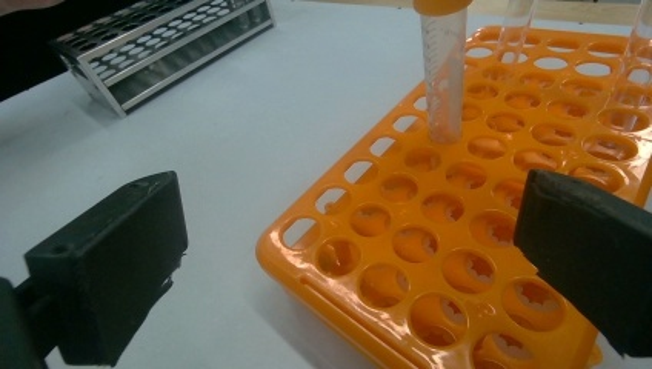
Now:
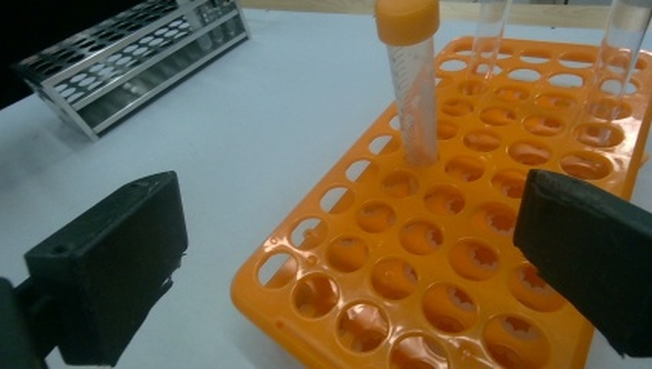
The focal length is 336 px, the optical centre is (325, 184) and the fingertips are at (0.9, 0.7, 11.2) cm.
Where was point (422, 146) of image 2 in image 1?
[446, 125]
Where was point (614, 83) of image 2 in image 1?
[642, 72]
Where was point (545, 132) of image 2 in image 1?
[569, 118]
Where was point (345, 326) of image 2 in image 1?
[366, 287]
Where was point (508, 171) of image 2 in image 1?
[529, 151]
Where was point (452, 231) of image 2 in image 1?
[473, 203]
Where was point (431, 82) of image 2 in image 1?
[460, 60]
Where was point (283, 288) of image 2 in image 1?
[307, 250]
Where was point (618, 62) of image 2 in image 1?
[647, 52]
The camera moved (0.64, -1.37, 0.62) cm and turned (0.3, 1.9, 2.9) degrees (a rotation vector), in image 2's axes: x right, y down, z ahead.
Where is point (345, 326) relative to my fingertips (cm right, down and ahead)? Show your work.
In image 1: (366, 287)
Lens distortion: small
Without the rotation = (366, 287) rotated by (-0.3, -1.9, -2.9) degrees = (360, 287)
Shift in y = 287 − 326 = -39 px
Pixels from centre = 287 − 184 = 103 px
Depth = (focal length × move down − pixels from centre × move ahead) ÷ shift = (336 × (-1.37) − 103 × 0.62) ÷ (-39) = (-460.32 − 63.86) ÷ (-39) = -524.18 ÷ (-39) = 13.4 cm
Right of the camera = (x − centre x) × depth ÷ focal length = (345 − 325) × 13.4 ÷ 336 = 0.8 cm
Down from the camera = (y − centre y) × depth ÷ focal length = (326 − 184) × 13.4 ÷ 336 = 5.7 cm
From the fingertips = (right, down, depth) − fingertips = (0.8, 5.7, 13.4) − (0.9, 0.7, 11.2) = (-0.1, 5.0, 2.2) cm
Would the fingertips close on that exact spot? no
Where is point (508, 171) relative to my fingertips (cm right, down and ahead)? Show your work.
In image 1: (529, 151)
Lens distortion: small
Without the rotation = (529, 151) rotated by (-0.3, -1.9, -2.9) degrees = (512, 144)
Shift in y = 144 − 171 = -27 px
Pixels from centre = 144 − 184 = -40 px
Depth = (focal length × move down − pixels from centre × move ahead) ÷ shift = (336 × (-1.37) − (-40) × 0.62) ÷ (-27) = (-460.32 − (-24.8)) ÷ (-27) = -435.52 ÷ (-27) = 16.1 cm
Right of the camera = (x − centre x) × depth ÷ focal length = (508 − 325) × 16.1 ÷ 336 = 8.8 cm
Down from the camera = (y − centre y) × depth ÷ focal length = (171 − 184) × 16.1 ÷ 336 = -0.6 cm
From the fingertips = (right, down, depth) − fingertips = (8.8, -0.6, 16.1) − (0.9, 0.7, 11.2) = (7.9, -1.3, 4.9) cm
Would the fingertips close on that exact spot? no
